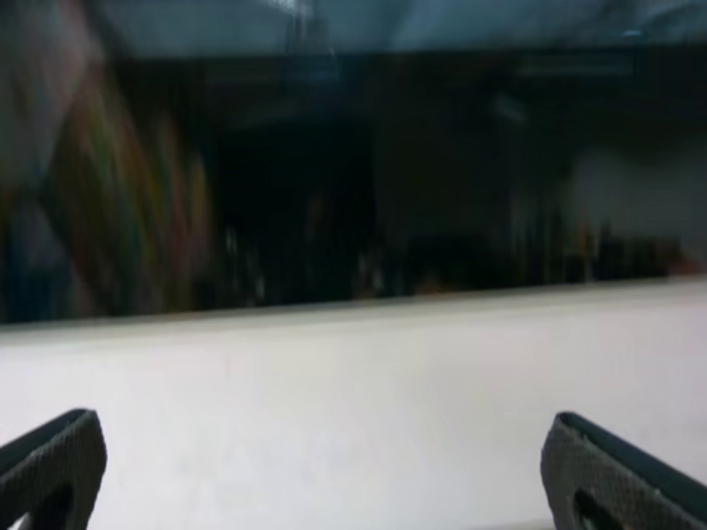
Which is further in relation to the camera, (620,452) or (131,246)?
(131,246)

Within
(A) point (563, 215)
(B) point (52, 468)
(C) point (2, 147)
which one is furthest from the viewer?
(A) point (563, 215)

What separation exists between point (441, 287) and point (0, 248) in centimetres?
71.6

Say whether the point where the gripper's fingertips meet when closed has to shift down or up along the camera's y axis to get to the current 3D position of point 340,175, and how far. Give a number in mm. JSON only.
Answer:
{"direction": "up", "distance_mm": 181}

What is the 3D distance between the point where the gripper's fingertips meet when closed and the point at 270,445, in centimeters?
73.4

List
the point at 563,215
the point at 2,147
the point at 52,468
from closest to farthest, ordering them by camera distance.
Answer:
the point at 52,468 < the point at 2,147 < the point at 563,215

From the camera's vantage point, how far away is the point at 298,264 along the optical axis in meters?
0.79

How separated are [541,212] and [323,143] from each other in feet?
1.29

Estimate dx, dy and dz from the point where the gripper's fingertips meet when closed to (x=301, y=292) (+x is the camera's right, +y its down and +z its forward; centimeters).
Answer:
(-7.9, 1.1, 69.1)

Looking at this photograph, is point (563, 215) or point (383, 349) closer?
point (383, 349)

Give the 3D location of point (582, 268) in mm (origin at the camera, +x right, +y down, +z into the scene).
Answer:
(396, 6, 859)

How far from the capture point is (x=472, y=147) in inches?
32.41

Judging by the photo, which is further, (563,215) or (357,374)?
(563,215)

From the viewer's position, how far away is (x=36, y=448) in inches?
2.81

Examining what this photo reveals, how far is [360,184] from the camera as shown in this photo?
31.41 inches

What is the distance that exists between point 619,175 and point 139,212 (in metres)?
0.82

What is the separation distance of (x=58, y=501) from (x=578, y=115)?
0.93 metres

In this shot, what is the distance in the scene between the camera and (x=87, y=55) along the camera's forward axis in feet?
2.38

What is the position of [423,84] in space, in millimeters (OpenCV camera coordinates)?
(115, -301, 806)

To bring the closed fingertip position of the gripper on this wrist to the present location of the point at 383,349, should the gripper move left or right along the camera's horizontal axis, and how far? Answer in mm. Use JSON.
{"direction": "right", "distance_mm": 56}

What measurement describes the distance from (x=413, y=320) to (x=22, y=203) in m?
0.66

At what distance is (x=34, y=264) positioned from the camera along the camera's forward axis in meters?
0.72

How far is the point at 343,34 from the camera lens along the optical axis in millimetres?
781

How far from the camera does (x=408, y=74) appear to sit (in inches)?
31.55

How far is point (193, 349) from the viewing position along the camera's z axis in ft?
2.44

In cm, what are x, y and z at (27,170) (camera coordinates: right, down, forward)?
(-51.7, -15.1, 71.8)

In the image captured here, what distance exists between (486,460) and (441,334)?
232mm
